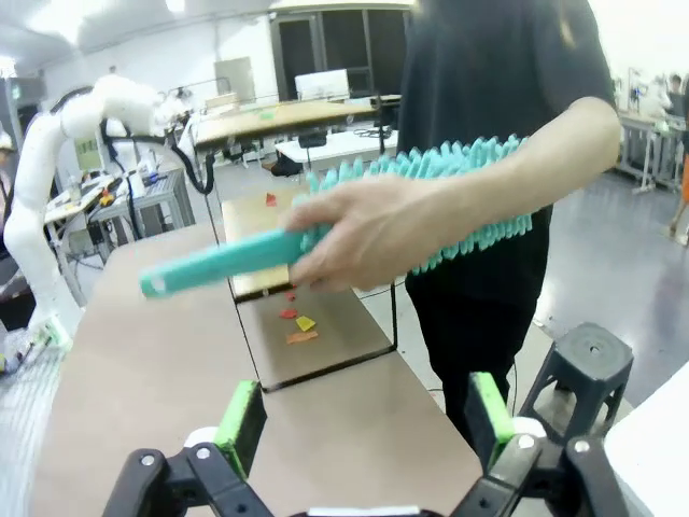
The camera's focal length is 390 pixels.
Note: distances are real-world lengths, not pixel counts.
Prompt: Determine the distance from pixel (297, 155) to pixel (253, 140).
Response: 161.8cm

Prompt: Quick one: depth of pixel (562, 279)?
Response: 202.3cm

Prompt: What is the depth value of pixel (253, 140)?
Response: 37.9cm

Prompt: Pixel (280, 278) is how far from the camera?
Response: 47.2cm

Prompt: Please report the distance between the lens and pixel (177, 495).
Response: 8.5cm

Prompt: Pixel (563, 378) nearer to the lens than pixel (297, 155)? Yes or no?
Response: yes

